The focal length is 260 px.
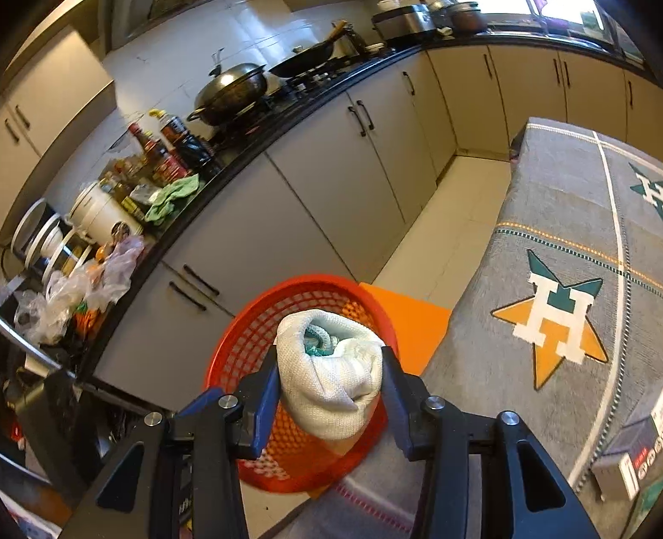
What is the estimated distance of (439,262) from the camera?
104.7cm

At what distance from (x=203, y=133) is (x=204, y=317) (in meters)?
0.753

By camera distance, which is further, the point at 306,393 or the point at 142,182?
the point at 142,182

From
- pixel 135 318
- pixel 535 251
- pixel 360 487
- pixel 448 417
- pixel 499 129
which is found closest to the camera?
pixel 448 417

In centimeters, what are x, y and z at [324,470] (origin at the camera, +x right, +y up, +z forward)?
(-0.4, -13.2, 13.4)

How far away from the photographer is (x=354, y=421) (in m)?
0.094

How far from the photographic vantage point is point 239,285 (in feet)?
2.290

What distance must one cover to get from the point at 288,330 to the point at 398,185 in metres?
1.087

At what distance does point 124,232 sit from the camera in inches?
23.20

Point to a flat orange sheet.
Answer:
(400,323)

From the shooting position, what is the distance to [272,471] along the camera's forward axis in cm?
16.1

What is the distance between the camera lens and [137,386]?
526 mm

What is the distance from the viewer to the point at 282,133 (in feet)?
2.122

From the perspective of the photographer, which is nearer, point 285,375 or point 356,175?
point 285,375

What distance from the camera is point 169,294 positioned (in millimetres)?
559

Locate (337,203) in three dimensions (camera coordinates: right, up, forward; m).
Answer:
(0.021, 0.224, 0.865)

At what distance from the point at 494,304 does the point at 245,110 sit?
99.7 centimetres

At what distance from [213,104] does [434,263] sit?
106.0 cm
